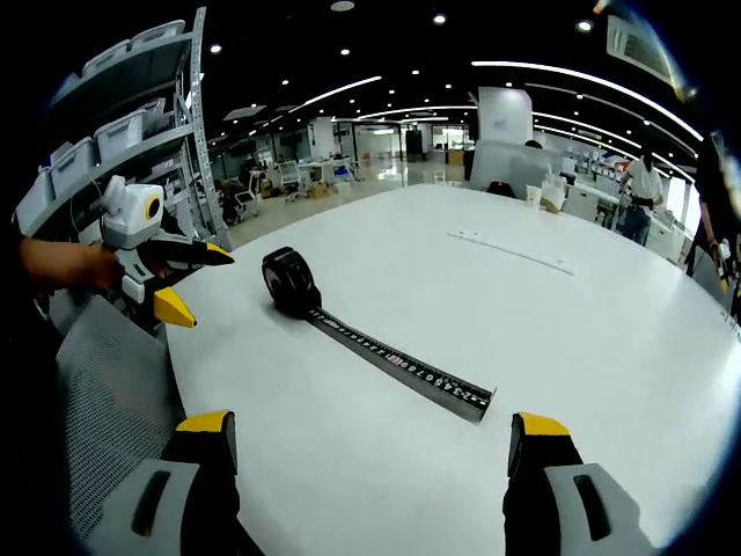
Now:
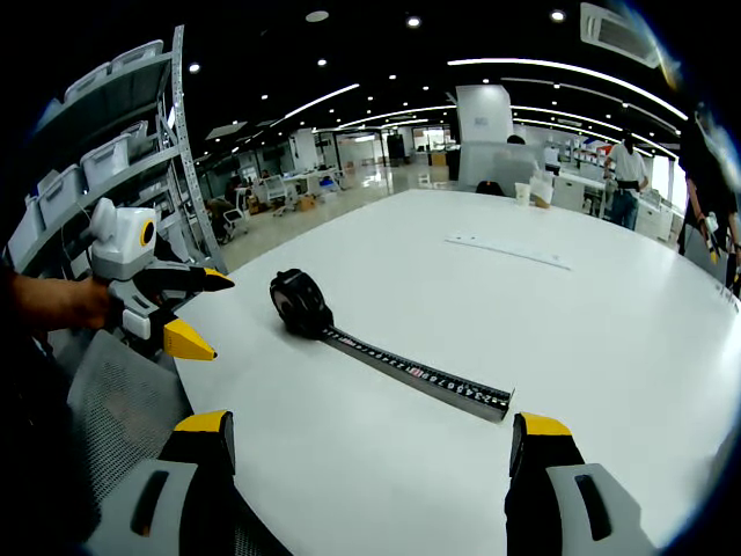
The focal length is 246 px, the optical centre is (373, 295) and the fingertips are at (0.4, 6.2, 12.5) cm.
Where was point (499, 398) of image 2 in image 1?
[479, 396]
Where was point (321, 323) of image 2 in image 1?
[308, 303]
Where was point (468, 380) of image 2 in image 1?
[448, 374]
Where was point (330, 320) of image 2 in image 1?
[318, 301]
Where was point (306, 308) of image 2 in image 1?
[293, 287]
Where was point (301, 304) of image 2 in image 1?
[289, 282]
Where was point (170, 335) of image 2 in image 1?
[159, 301]
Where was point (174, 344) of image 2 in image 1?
[161, 310]
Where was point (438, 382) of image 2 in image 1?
[416, 373]
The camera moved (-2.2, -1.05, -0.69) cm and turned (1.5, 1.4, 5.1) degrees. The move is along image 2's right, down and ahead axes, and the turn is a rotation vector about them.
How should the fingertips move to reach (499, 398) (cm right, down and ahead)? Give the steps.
In image 1: (479, 396)
Lens distortion: too large to triangulate
Depth by eye ~ 19.4 cm
Right of the camera ~ 11.8 cm
Down from the camera ~ 9.7 cm
Offset = (right, down, depth) - fingertips = (11.8, 9.7, 19.4) - (0.4, 6.2, 12.5) = (11.4, 3.5, 6.9) cm
Would the fingertips close on that exact spot? no
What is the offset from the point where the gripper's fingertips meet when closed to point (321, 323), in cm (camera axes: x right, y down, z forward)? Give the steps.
In image 1: (308, 303)
Lens distortion: small
Corrected for the turn = (308, 303) rotated by (-1.5, -1.4, -5.1) degrees = (303, 316)
Shift in x = 303 - 321 = -18 px
Pixels from centre = 303 - 373 = -70 px
Depth = (focal length * move right - pixels from centre * move ahead) / shift = (246 * (-2.2) - (-70) * (-0.69)) / (-18) = (-541.2 - 48.3) / (-18) = -589.5 / (-18) = 32.8 cm
Right of the camera ~ -7.1 cm
Down from the camera ~ 3.8 cm
Offset = (right, down, depth) - fingertips = (-7.1, 3.8, 32.8) - (0.4, 6.2, 12.5) = (-7.5, -2.4, 20.3) cm
Would the fingertips close on that exact spot? no
